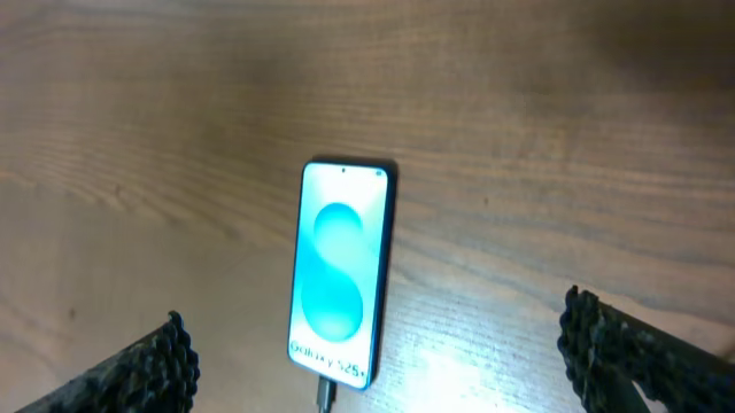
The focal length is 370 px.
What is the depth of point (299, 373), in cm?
29.6
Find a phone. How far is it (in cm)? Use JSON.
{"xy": [348, 185], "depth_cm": 26.2}
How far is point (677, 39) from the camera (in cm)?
18.2
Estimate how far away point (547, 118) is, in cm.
20.9
